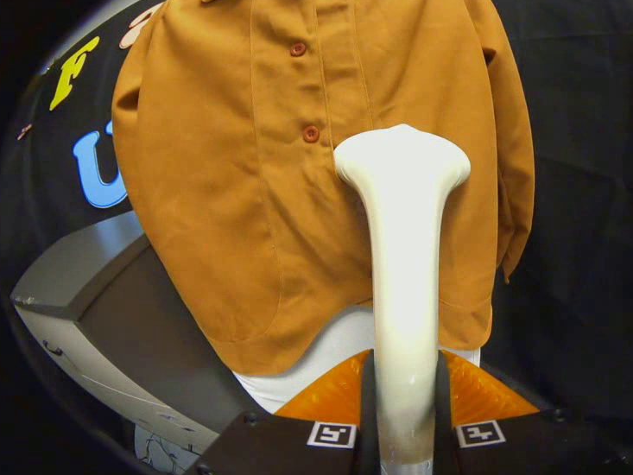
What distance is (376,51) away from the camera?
20.6 centimetres

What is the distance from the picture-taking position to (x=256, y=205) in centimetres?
25.6

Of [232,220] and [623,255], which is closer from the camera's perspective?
[232,220]

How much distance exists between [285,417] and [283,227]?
20.4 cm

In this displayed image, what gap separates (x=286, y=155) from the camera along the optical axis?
0.25 meters

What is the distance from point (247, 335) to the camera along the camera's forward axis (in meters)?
0.30

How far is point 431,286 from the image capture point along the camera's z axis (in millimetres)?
128

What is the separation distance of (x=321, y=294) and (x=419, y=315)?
17.0 cm

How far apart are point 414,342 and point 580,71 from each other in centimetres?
67.8

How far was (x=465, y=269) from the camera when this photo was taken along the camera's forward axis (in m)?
0.25

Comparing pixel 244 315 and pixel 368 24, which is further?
pixel 244 315

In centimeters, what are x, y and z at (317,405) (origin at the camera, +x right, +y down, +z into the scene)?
(-0.5, 7.0, 8.8)

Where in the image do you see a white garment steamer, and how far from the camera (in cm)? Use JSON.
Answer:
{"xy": [404, 257], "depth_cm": 13.1}

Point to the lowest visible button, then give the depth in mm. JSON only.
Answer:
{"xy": [311, 134], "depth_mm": 239}

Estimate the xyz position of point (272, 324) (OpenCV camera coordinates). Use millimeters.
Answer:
(-53, 106, 295)

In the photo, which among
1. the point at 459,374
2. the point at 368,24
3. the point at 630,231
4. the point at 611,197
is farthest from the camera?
the point at 611,197

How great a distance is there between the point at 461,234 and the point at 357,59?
22.0 cm

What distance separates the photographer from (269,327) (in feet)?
0.97

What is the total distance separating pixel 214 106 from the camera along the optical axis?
23.1cm

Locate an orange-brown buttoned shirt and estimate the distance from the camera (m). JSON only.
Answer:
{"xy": [263, 171], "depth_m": 0.249}
